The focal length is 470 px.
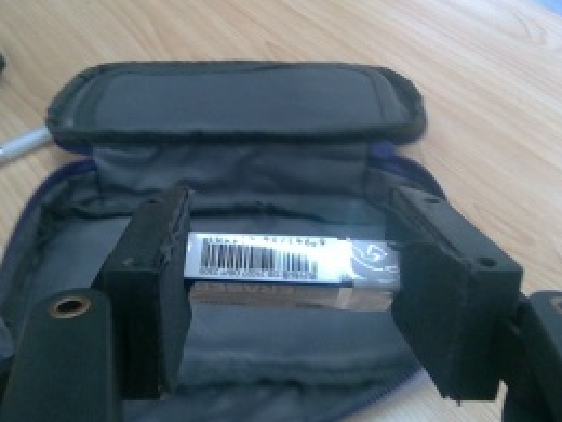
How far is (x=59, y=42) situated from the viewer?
355mm

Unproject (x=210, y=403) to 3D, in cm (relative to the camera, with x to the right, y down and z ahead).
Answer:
(-3.0, 8.1, 19.9)

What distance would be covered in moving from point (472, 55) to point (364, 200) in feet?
0.581

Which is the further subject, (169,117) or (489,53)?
(489,53)

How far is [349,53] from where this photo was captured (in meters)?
0.359

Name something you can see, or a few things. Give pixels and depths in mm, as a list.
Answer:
- white barcode label (290, 269): 85 mm

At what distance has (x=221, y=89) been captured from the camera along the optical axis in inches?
11.45

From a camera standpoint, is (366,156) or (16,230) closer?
(16,230)

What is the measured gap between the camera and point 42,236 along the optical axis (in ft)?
0.789

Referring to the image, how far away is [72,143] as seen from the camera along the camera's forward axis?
0.837ft

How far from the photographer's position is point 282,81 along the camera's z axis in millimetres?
297

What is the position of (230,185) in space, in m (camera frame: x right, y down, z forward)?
(-0.029, -0.015, 0.265)

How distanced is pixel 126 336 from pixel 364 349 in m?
0.164

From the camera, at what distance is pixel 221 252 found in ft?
0.284

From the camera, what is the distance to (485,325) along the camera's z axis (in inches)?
2.90

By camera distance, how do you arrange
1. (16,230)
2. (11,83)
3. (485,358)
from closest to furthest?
(485,358) → (16,230) → (11,83)

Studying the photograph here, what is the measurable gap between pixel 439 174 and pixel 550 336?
24.4 cm

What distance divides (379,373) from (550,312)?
150 millimetres
